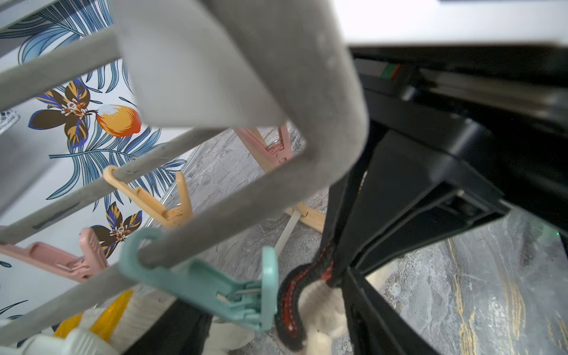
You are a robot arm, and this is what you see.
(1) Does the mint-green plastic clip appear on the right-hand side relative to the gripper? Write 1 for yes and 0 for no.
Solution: 0
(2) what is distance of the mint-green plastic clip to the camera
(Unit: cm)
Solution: 7.0 centimeters
